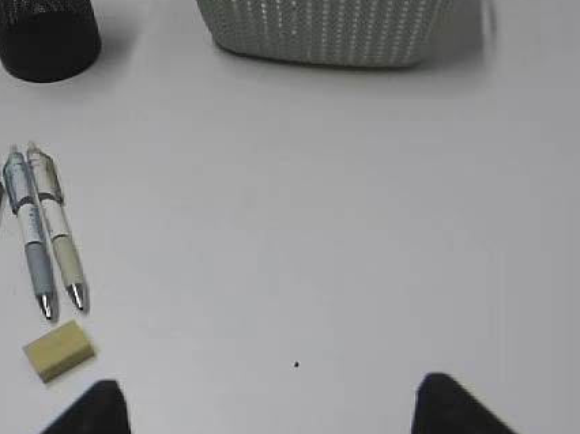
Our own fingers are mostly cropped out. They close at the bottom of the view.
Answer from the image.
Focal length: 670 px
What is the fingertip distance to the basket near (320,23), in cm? My estimate: 38.9 cm.
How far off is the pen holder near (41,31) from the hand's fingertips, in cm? Around 41.5 cm to the pen holder.
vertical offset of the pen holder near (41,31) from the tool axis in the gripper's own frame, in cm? Move 4.6 cm up.
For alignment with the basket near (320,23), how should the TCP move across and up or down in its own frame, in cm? Move 3.8 cm right and 5.1 cm up.
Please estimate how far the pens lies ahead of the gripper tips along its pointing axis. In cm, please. The pens: 27.1 cm.
